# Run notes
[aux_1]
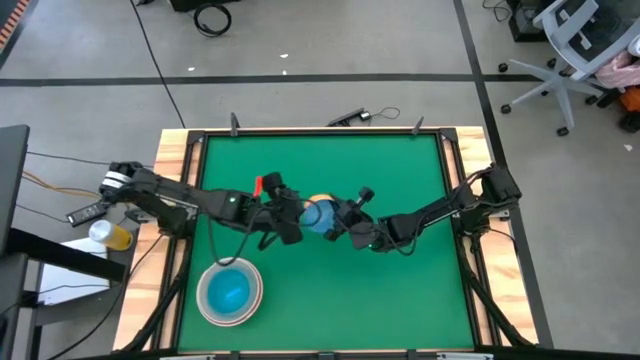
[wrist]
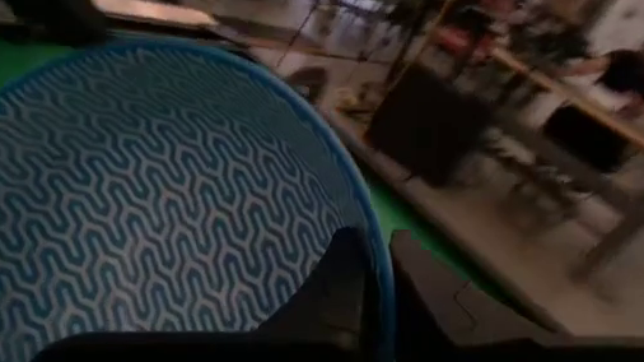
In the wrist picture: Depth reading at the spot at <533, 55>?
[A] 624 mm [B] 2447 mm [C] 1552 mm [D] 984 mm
[B] 2447 mm

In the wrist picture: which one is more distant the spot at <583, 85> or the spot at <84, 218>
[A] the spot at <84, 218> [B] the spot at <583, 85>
[B] the spot at <583, 85>

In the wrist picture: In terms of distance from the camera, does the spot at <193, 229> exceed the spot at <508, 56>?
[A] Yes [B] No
[B] No

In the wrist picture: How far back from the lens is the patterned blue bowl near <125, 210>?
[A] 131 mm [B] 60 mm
[A] 131 mm

